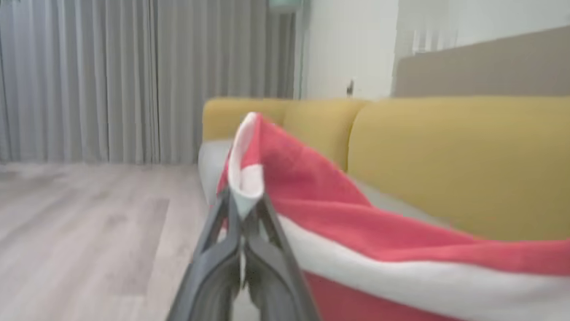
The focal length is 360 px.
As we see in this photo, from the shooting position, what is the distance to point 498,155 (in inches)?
35.72

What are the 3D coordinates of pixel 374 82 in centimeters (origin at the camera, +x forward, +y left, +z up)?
(215.7, -51.1, 44.9)

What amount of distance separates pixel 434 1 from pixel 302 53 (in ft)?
5.704

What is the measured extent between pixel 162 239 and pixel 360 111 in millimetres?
1101

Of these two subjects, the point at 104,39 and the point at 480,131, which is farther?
the point at 104,39

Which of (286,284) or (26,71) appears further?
(26,71)

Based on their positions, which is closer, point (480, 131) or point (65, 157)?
point (480, 131)

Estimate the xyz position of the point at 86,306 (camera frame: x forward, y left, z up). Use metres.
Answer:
(1.044, 0.625, -0.464)

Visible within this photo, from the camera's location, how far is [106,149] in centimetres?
345.2

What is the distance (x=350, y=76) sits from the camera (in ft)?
8.159

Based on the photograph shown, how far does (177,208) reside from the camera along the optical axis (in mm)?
2117

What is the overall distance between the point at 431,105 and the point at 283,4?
7.448ft

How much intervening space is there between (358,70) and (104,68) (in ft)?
8.073

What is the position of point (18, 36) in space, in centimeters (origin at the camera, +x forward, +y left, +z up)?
(311.1, 253.9, 119.3)

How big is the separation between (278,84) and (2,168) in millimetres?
2795

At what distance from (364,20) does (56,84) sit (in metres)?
2.888

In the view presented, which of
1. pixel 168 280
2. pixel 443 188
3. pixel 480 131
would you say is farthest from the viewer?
pixel 168 280

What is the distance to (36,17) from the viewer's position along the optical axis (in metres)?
3.130

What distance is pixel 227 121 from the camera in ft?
9.422

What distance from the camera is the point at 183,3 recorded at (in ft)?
11.330

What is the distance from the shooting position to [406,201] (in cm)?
126.7

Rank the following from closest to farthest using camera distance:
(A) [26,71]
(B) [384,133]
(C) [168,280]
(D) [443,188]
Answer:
(D) [443,188] < (C) [168,280] < (B) [384,133] < (A) [26,71]

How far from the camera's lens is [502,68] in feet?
4.321
